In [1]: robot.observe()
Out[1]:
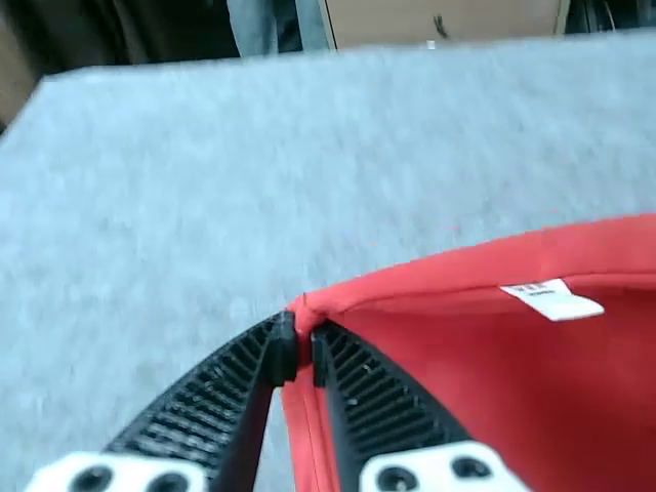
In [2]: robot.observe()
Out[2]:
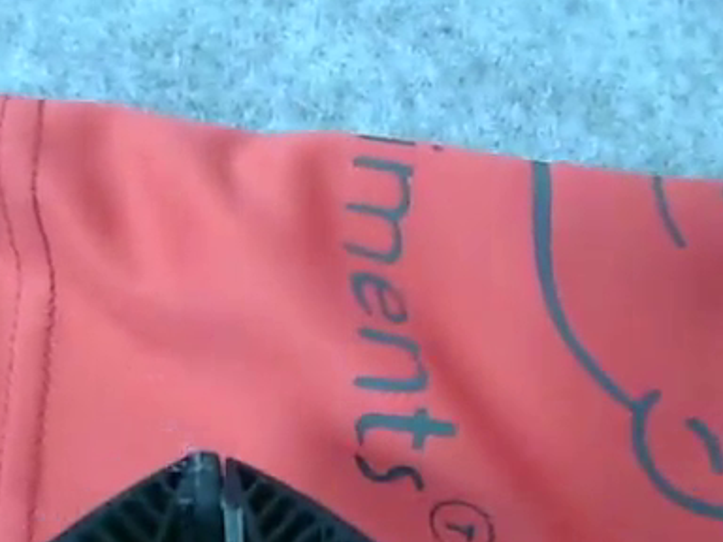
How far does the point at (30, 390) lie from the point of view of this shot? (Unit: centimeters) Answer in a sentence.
The range from the camera to the point at (30, 390) is 14.4cm.
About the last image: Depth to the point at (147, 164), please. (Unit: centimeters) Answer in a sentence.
The camera is separated from the point at (147, 164) by 15.5cm.
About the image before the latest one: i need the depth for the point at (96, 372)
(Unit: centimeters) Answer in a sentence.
The depth of the point at (96, 372) is 28.8cm.
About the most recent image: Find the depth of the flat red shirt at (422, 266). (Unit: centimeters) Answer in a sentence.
From the lens, the flat red shirt at (422, 266) is about 15.9cm away.
